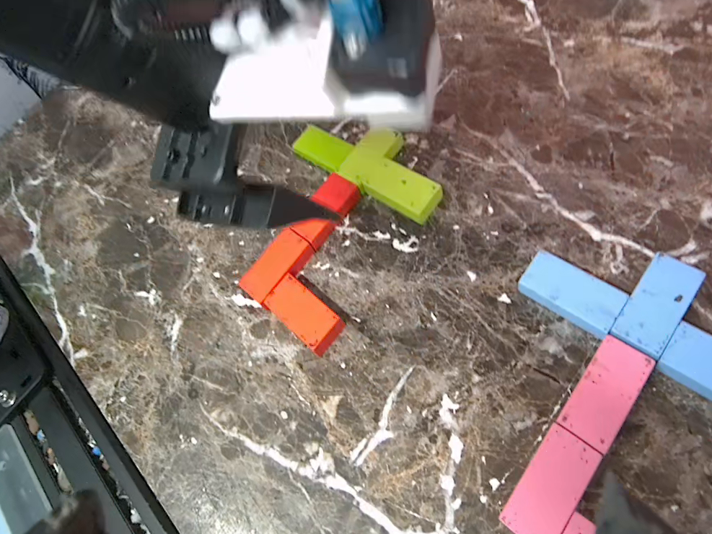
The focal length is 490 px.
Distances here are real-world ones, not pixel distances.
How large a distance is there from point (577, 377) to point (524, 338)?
0.038 m

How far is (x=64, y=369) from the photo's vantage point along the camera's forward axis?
16.81 inches

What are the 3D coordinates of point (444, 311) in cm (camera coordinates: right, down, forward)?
(6.3, 2.9, 35.4)

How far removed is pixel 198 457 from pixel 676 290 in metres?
0.335

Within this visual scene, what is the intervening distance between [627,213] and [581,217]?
0.030 meters

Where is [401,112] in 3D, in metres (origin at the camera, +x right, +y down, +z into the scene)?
(0.016, -0.051, 0.169)

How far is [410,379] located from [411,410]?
0.019 metres

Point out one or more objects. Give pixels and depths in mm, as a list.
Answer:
- pink blocks (605, 399): 289 mm
- light blue blocks (656, 308): 302 mm

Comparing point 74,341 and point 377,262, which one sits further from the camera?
point 74,341

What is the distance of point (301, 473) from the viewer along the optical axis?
333 mm

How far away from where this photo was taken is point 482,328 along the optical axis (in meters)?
0.341

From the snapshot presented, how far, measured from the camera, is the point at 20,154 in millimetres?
589

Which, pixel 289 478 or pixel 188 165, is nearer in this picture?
pixel 188 165

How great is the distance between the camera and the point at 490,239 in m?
0.368

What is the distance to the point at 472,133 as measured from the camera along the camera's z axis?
1.357 ft

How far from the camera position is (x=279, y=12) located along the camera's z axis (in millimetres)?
167

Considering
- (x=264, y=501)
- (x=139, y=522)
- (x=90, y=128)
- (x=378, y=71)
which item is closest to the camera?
(x=378, y=71)

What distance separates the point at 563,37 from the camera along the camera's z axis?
1.417ft
